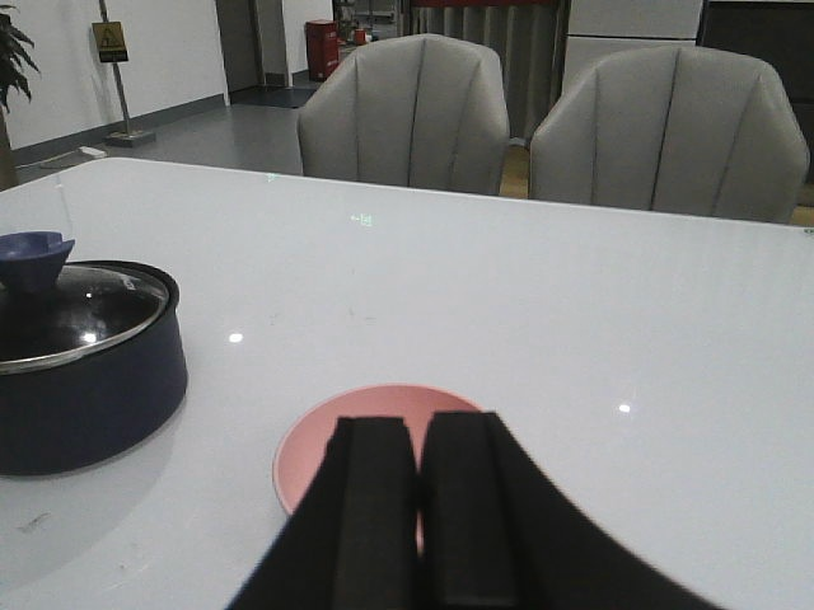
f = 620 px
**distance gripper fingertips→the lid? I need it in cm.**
38.4 cm

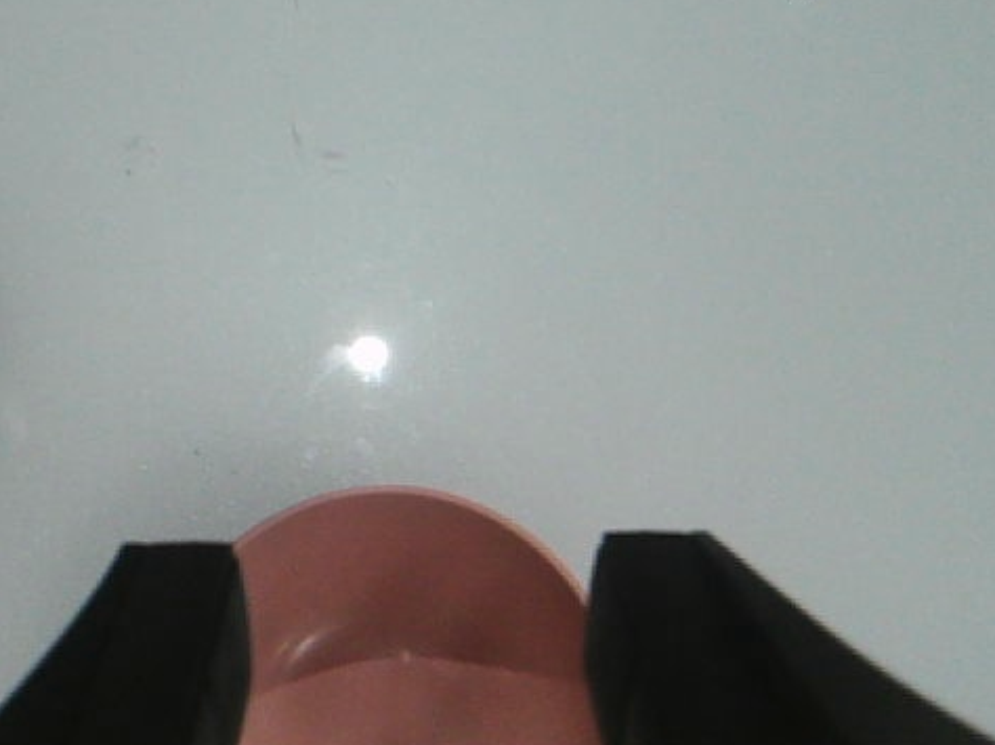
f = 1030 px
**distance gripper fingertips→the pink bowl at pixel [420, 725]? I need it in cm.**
22.4 cm

